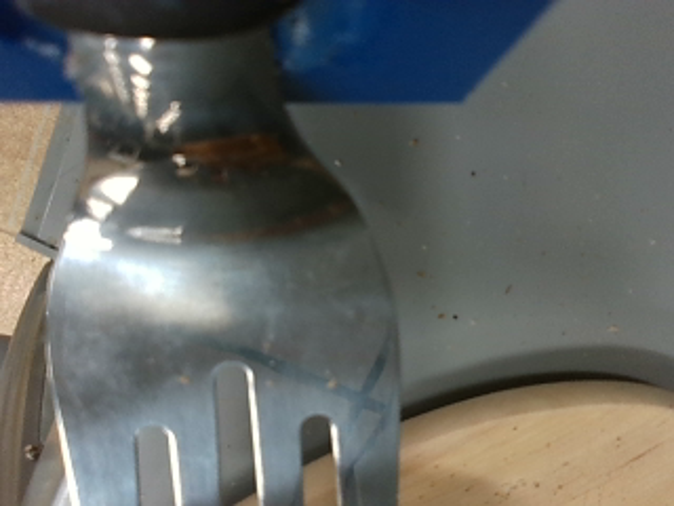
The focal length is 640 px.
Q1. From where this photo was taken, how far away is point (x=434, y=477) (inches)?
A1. Depth: 5.5in.

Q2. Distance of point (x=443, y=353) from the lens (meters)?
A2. The camera is 0.148m from point (x=443, y=353).

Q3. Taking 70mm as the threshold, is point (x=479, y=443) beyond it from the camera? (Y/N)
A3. Y

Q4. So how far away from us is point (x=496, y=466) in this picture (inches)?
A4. Close to 5.6in.

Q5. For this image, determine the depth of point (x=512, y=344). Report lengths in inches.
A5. Its depth is about 5.9in.

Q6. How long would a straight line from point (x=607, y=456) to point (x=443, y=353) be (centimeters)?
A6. About 4.2cm.

